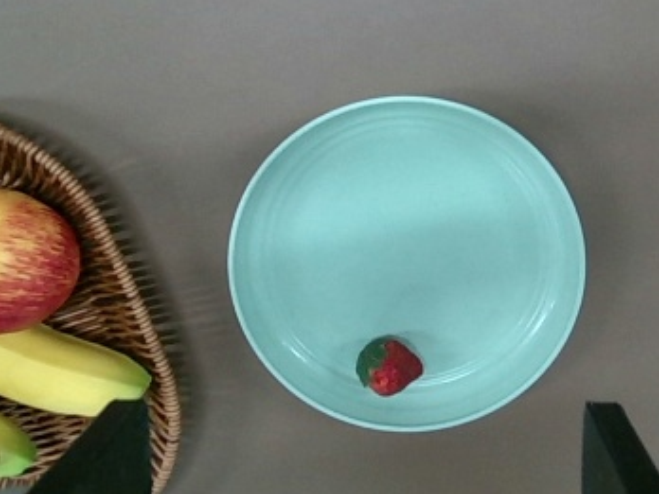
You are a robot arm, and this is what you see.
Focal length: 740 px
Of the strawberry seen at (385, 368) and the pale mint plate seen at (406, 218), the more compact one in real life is the strawberry.
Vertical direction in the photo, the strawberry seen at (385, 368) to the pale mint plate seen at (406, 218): up.
